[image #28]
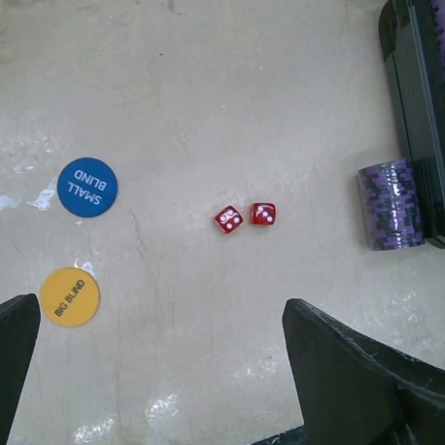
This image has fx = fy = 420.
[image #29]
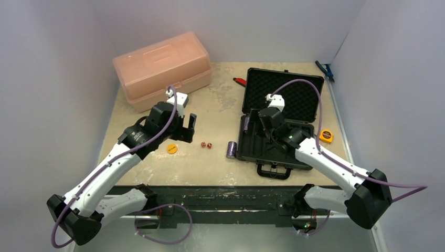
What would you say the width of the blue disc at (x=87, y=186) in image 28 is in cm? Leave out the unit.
4.9
